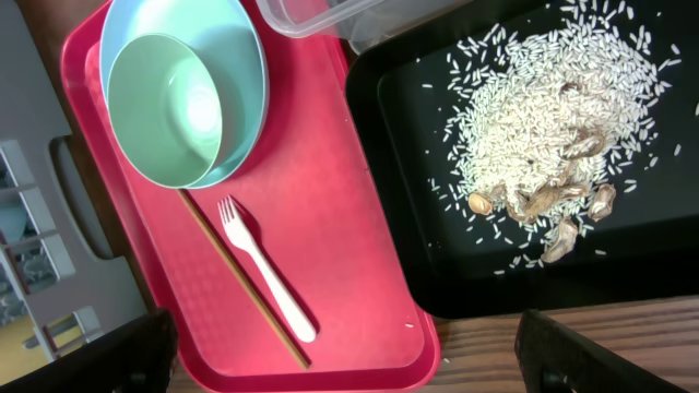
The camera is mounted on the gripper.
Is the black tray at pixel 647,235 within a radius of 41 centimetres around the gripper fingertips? yes
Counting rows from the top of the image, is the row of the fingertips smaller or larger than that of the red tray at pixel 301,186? larger
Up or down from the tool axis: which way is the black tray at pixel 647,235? down
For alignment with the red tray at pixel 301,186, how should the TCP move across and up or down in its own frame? left by 3.9 centimetres / down by 4.7 centimetres
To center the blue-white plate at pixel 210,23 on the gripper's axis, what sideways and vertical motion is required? left by 11.5 centimetres / up by 8.0 centimetres
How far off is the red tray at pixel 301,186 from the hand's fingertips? about 21.6 centimetres
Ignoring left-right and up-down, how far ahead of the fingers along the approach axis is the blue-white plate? about 25.5 centimetres
